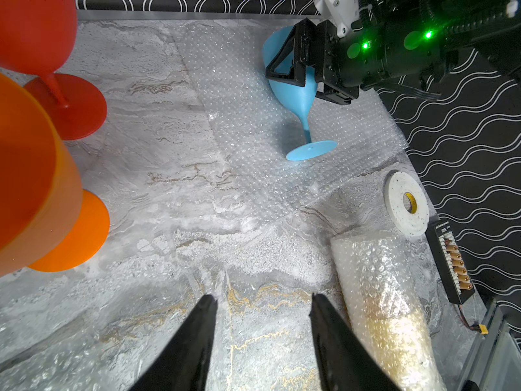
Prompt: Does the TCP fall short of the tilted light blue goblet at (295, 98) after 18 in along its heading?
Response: no

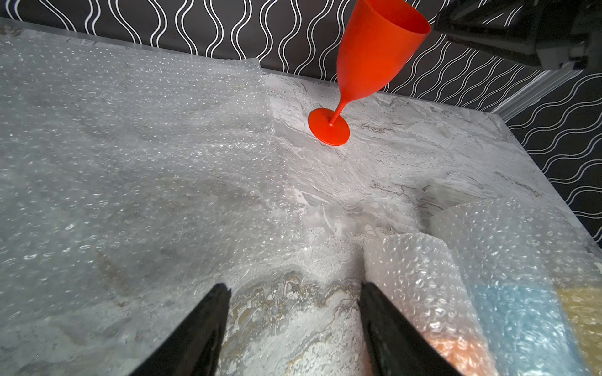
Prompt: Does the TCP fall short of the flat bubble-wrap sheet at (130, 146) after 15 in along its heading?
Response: no

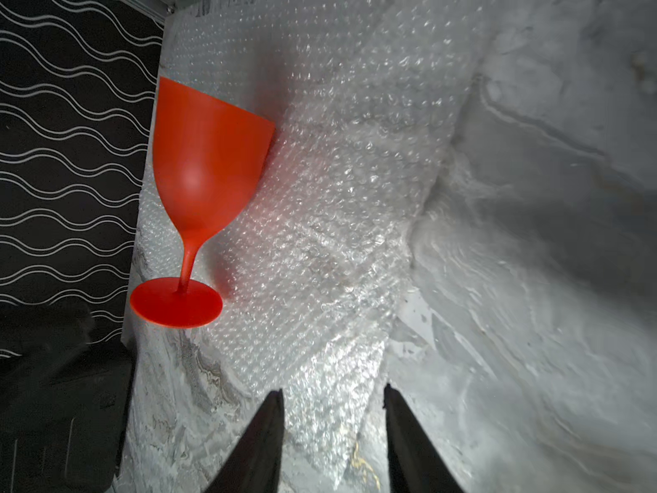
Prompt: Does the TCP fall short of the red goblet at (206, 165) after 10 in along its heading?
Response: no

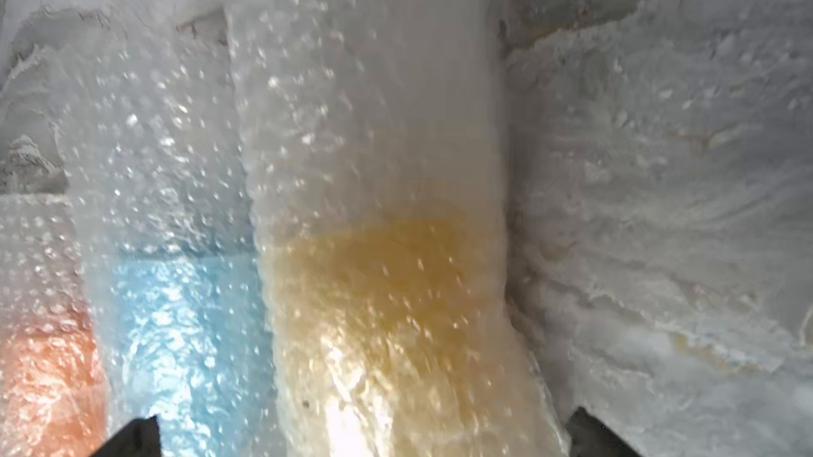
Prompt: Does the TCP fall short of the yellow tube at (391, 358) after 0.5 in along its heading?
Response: yes

